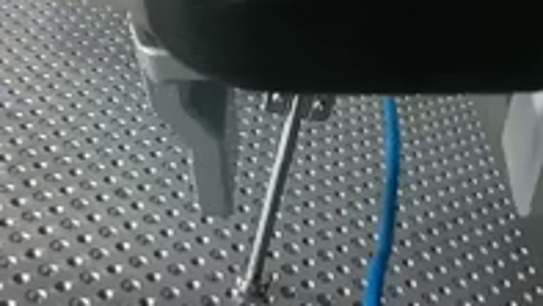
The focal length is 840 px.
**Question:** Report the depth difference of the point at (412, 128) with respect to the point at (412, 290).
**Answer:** Approx. 186 mm.

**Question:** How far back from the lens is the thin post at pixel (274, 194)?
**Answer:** Approx. 407 mm.

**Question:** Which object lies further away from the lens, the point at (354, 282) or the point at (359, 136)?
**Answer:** The point at (359, 136).

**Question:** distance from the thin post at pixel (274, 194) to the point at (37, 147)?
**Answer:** Approx. 176 mm.

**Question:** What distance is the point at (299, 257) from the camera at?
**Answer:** Approx. 468 mm.

